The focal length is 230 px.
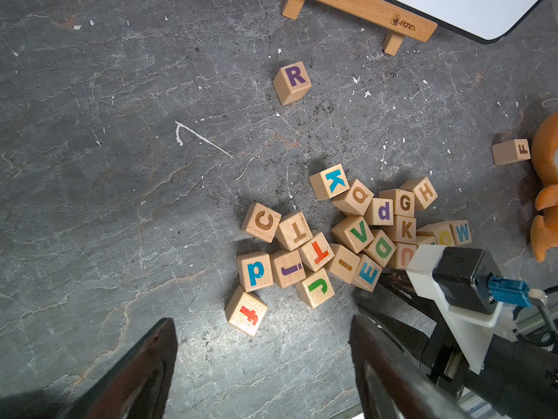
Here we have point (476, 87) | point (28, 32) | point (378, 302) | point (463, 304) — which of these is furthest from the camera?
point (476, 87)

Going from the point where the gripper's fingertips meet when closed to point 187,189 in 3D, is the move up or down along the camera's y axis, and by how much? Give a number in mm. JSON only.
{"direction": "up", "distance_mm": 67}

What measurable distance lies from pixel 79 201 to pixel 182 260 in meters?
0.108

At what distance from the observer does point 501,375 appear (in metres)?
0.196

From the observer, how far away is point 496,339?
20.7 centimetres

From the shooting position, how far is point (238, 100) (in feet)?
0.872

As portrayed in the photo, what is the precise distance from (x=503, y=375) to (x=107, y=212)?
0.354 m

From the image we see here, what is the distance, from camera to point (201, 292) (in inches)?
9.45

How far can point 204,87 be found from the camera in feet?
0.829

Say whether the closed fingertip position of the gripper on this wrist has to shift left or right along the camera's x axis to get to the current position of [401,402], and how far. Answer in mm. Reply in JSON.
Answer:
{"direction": "right", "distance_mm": 36}

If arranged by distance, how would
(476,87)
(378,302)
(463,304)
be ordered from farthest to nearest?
(476,87) → (378,302) → (463,304)

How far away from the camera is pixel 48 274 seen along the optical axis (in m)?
0.197

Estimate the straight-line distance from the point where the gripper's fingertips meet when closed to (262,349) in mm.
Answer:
187

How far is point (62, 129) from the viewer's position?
0.673ft

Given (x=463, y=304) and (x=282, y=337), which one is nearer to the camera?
(x=463, y=304)

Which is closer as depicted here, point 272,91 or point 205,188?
point 205,188

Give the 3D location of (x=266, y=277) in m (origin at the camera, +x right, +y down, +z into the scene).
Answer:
(-0.013, 0.062, 0.235)

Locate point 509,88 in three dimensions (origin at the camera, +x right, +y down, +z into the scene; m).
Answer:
(0.405, -0.201, 0.438)

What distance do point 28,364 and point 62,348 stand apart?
2.6 cm

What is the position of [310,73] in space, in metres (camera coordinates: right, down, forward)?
(0.039, -0.164, 0.300)

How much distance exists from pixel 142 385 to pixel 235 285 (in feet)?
0.587

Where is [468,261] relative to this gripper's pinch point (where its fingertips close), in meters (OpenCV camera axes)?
(0.136, -0.014, 0.075)

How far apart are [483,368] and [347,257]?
12.8 centimetres

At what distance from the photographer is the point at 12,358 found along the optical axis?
0.609 feet

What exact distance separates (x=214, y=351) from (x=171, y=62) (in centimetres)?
29.0

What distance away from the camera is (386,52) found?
0.343 metres

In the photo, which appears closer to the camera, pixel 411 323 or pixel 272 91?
pixel 272 91
